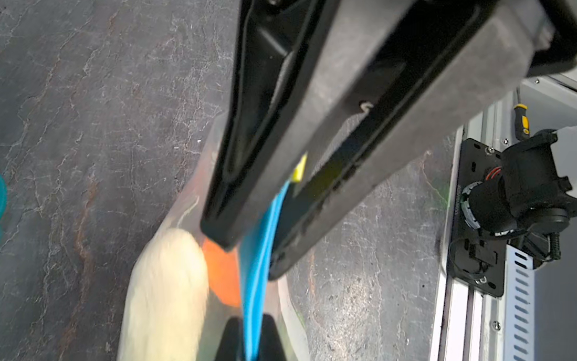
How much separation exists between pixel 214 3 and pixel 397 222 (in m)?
0.399

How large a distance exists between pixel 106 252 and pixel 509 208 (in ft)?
1.503

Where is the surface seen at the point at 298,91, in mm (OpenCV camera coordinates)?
(2, -17, 71)

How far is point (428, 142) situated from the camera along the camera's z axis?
0.290ft

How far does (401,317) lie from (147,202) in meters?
0.324

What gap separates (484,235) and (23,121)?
1.954ft

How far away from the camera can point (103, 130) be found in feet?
1.339

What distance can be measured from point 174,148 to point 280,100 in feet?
1.250

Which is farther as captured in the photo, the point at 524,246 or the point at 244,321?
the point at 524,246

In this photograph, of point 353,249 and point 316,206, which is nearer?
point 316,206

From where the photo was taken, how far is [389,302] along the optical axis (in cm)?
45.3

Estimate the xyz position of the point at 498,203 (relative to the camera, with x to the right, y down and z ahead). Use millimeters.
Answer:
(248, 22, 462)

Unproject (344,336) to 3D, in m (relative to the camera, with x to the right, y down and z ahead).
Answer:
(0.058, 0.159, 0.425)

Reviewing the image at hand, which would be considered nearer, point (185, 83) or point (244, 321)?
point (244, 321)

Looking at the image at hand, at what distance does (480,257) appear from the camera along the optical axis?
0.493 metres

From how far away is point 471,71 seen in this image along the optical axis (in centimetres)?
8.5

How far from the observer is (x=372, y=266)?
461 mm

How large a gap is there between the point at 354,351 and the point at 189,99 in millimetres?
344

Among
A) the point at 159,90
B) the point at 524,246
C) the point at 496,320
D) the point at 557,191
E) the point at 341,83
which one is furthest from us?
the point at 524,246

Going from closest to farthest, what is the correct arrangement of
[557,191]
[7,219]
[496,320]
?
[7,219] < [557,191] < [496,320]

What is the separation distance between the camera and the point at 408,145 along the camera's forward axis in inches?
3.40

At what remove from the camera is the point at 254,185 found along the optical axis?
7.5 centimetres

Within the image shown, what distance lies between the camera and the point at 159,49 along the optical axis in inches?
18.27
